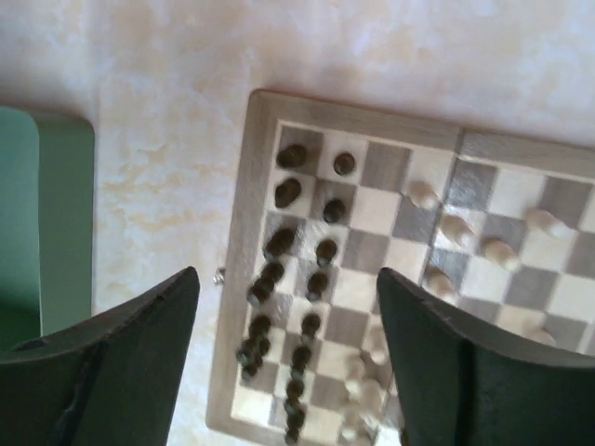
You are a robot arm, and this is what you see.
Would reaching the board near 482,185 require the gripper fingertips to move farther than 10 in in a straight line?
nope

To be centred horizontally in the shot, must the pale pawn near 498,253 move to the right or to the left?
left

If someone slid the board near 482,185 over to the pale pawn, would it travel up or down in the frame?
down

